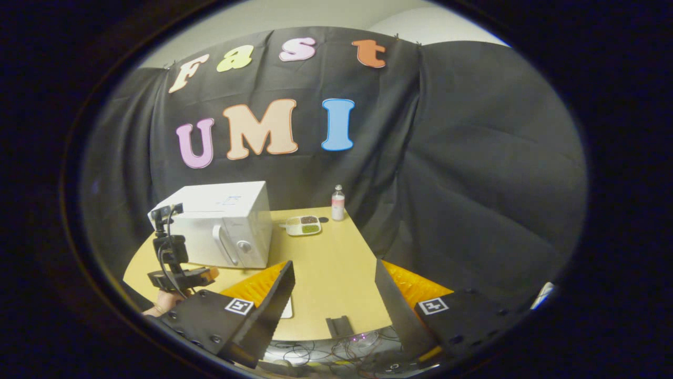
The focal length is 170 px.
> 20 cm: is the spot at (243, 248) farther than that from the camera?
yes
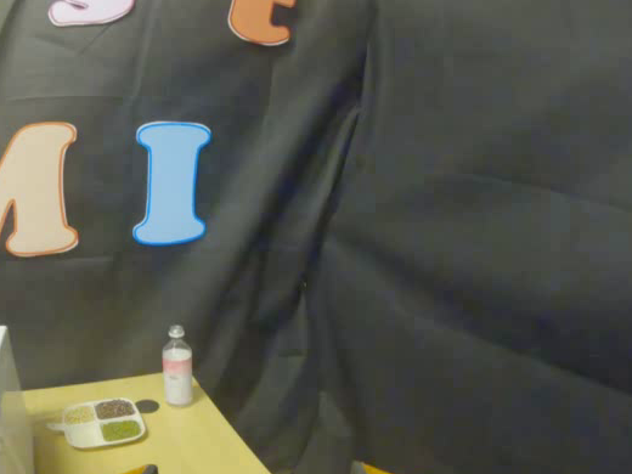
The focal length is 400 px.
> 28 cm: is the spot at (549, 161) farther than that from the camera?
yes
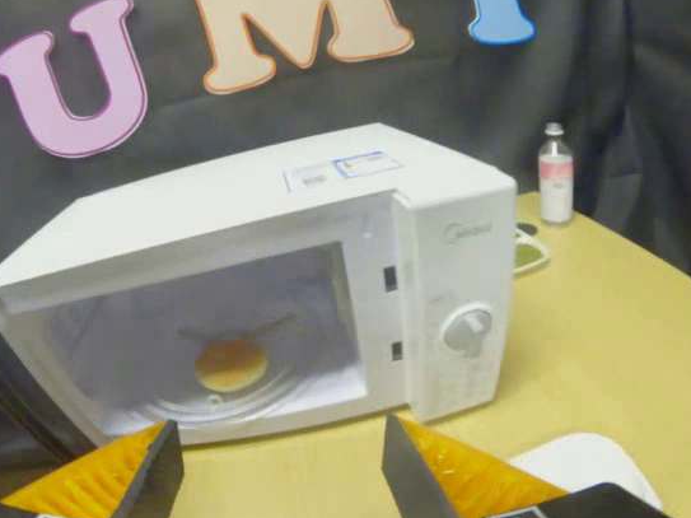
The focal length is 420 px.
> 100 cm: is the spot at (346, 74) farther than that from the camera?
no
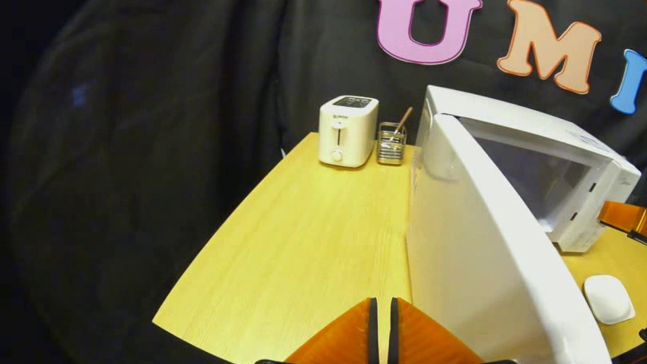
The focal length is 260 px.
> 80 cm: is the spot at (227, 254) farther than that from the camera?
no
